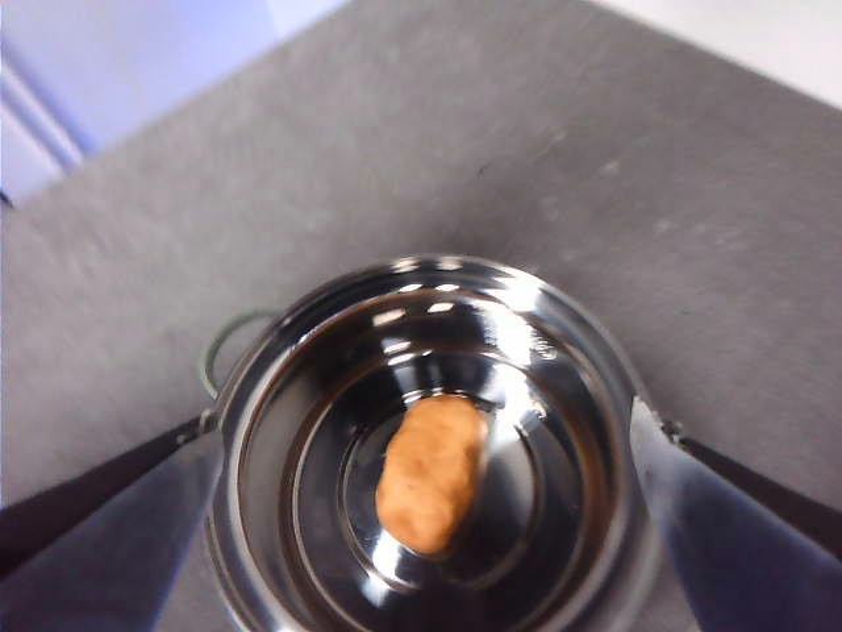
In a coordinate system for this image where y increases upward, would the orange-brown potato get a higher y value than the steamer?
no
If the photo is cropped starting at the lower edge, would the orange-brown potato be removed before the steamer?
yes
